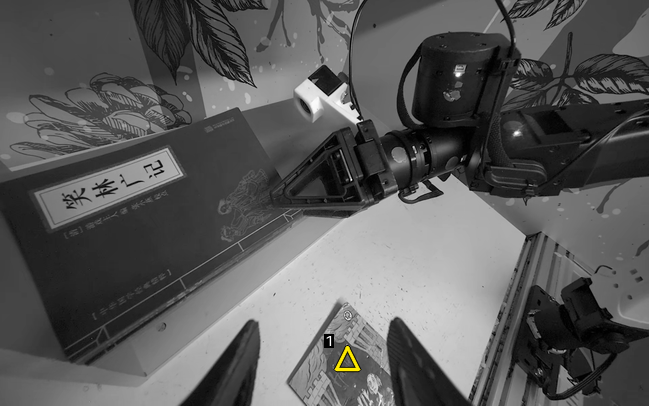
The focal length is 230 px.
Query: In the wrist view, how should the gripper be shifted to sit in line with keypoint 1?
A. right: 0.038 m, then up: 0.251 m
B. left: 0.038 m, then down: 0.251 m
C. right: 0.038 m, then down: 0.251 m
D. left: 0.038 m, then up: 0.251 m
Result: C.
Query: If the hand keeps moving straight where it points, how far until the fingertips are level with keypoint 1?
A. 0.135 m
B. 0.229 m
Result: A.
